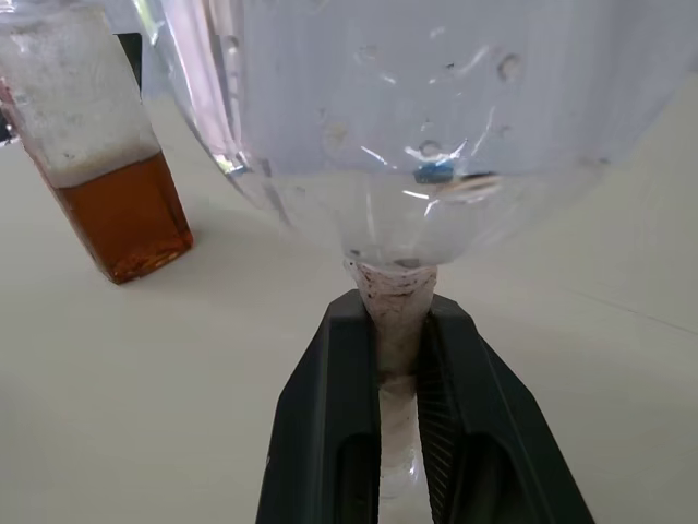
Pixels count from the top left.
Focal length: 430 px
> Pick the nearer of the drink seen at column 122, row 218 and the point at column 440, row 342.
point at column 440, row 342
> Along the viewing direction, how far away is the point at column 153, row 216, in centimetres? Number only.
24.9
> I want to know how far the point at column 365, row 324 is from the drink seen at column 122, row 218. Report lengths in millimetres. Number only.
212
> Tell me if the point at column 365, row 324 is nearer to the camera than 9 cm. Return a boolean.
True
